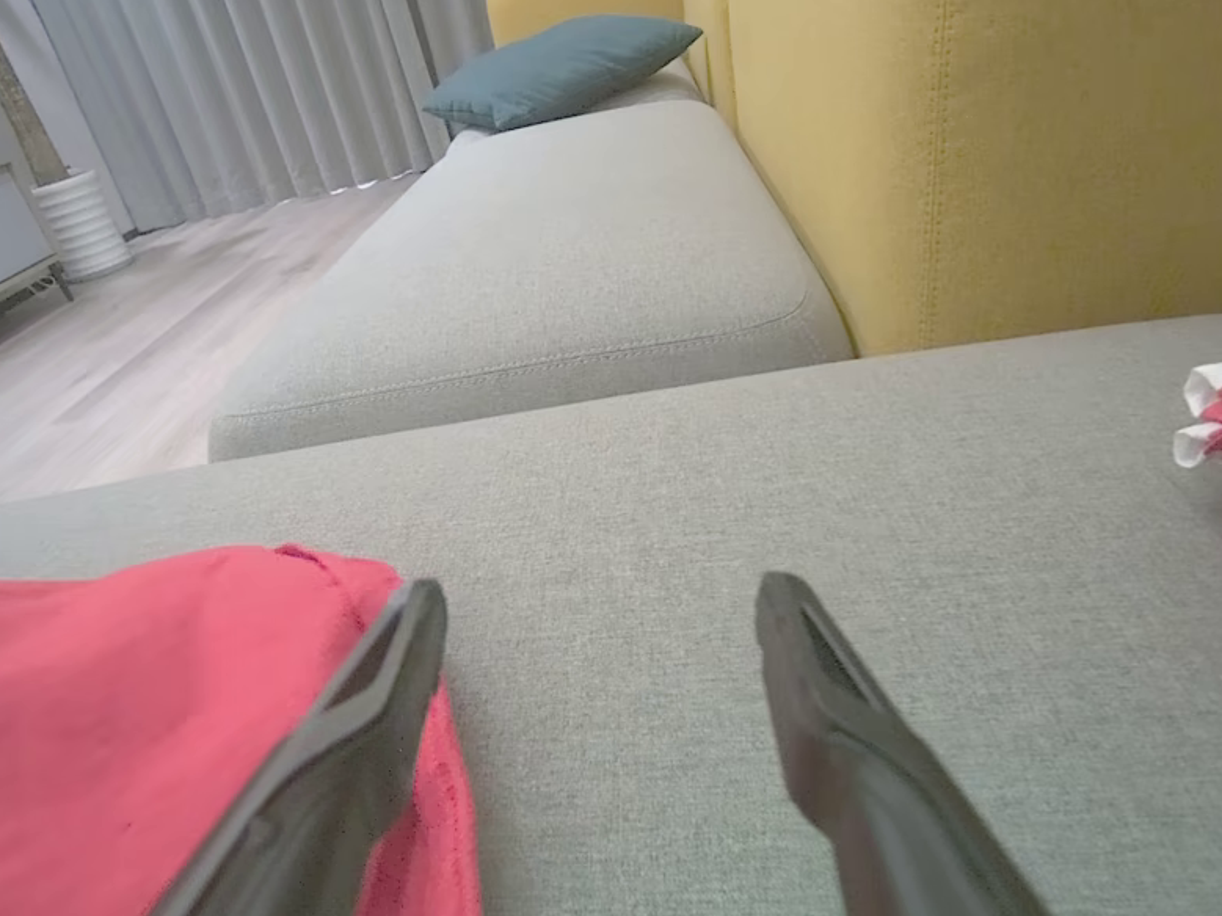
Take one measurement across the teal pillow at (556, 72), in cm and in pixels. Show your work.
True span ≈ 52.9 cm
Edge pixels: (444, 118), (681, 22)
Span in pixels = sqrt((681 - 444)^2 + (118 - 22)^2) = 256 px
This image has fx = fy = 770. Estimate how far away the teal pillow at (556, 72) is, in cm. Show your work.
Distance = focal length * true span / span in pixels = 770 * 52.9 / 256 = 159.1 cm
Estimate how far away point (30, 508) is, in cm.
49.9
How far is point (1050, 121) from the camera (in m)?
0.437
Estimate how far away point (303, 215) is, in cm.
324.4
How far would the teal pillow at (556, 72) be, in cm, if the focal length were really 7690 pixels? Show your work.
Distance = focal length * true span / span in pixels = 7690 * 52.9 / 256 = 1589.1 cm
